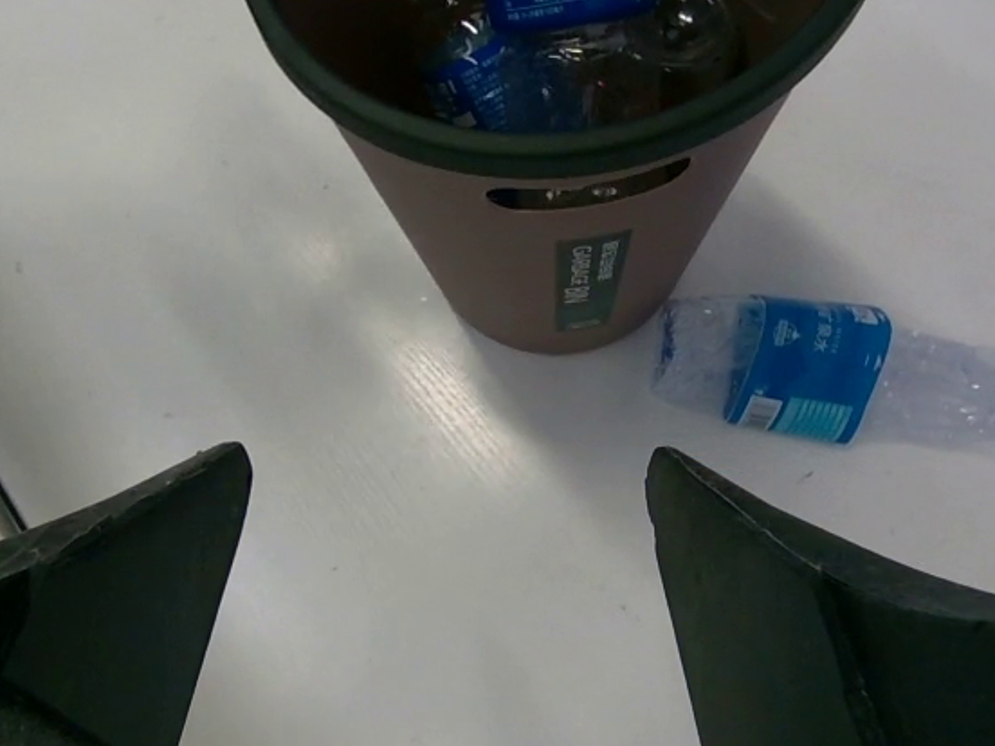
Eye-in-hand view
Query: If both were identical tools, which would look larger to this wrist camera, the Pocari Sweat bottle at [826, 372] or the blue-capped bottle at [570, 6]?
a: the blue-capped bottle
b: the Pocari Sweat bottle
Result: a
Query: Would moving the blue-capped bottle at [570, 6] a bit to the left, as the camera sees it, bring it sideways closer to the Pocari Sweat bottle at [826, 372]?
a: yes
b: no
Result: b
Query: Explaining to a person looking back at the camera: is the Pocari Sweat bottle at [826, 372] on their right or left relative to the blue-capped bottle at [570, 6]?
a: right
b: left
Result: b
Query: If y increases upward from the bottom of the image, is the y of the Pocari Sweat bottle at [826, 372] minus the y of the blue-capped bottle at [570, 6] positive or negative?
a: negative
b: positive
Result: a
